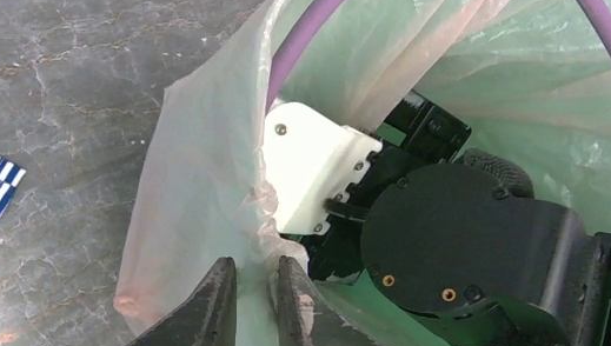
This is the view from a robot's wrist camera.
Query: What depth does the camera see the surface at (x=533, y=57) at in cm?
Result: 26.0
Query: Is the separation between the surface at (x=276, y=254) and the camera under 6 cm? True or false?
Result: false
Query: How far is the surface at (x=517, y=200) from me, looking through this camera in cm?
Result: 17.0
Query: what is distance between the surface at (x=276, y=254) and the surface at (x=316, y=12)
Give it in cm.
Result: 7.8
Query: If you stretched a string from the surface at (x=200, y=325) straight to the surface at (x=533, y=57), how long would it be in cm?
Result: 22.9
Query: the depth at the surface at (x=316, y=12) in cm?
Result: 16.6
Query: Range to the surface at (x=0, y=61) in cm?
Result: 34.2
Query: Guess how far the surface at (x=532, y=297) is from the lens. Give it in cm.
Result: 15.5
